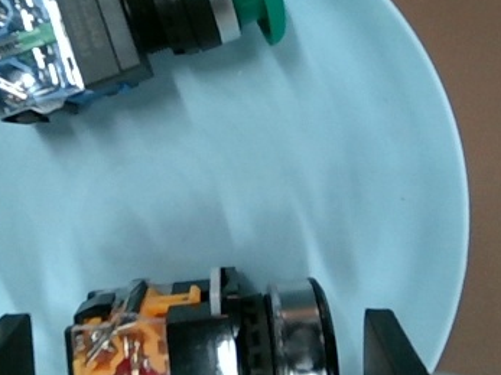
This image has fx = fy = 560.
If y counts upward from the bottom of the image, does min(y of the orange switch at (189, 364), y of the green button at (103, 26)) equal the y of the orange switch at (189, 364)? Yes.
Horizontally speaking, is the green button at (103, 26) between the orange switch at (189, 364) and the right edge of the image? No.
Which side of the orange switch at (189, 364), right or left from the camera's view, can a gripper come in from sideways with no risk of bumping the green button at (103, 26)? Right.
